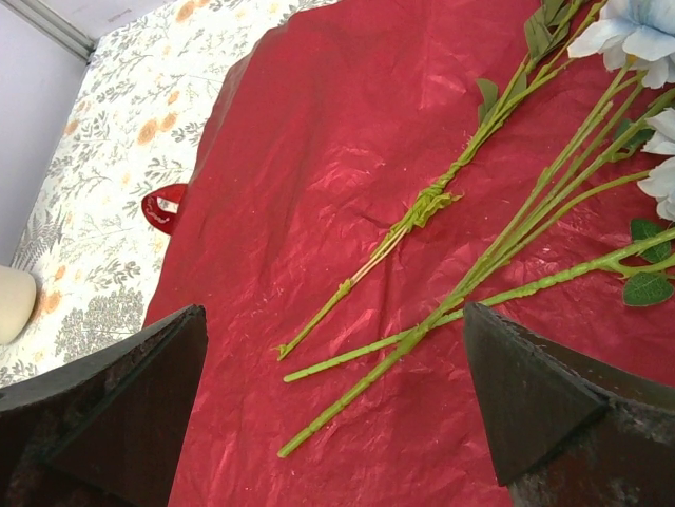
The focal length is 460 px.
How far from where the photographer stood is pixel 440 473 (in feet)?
0.84

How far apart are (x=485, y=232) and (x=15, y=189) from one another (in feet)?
2.56

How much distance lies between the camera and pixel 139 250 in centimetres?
49.8

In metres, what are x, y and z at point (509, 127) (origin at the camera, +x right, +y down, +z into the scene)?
(0.119, -0.087, 0.315)

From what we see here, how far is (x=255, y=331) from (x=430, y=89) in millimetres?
237

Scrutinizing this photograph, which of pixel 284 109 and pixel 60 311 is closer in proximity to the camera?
pixel 284 109

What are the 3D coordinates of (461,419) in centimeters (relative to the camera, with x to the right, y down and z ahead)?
(7.2, 9.6, 26.2)

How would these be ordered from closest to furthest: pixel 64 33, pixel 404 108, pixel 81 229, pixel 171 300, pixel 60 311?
1. pixel 404 108
2. pixel 171 300
3. pixel 60 311
4. pixel 81 229
5. pixel 64 33

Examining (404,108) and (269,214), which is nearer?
(404,108)

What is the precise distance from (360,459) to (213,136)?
35.1 cm

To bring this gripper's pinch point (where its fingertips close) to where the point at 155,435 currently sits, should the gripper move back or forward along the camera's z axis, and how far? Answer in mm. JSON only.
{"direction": "back", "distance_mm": 42}

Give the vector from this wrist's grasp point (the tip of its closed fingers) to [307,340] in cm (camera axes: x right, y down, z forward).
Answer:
(-2.1, 4.5, 19.1)

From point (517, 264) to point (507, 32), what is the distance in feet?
0.59

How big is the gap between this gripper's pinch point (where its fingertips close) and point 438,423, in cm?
15.7

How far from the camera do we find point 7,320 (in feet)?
1.80

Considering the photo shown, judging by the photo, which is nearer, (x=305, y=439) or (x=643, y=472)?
(x=643, y=472)

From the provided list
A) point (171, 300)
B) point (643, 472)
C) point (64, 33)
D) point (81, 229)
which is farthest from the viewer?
point (64, 33)

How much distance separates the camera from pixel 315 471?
0.30 meters

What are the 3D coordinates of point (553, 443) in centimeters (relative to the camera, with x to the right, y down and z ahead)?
(4.1, 3.6, 8.7)

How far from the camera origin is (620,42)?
20.1 cm

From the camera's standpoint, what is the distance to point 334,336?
1.080 ft

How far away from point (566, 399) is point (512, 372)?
0.084 feet

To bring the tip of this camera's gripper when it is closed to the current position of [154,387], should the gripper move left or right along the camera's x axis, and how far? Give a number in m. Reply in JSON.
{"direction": "left", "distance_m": 0.042}

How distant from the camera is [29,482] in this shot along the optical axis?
0.06 metres

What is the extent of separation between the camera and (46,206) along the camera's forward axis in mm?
662

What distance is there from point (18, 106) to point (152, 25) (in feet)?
0.91

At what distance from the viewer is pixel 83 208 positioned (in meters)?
0.60
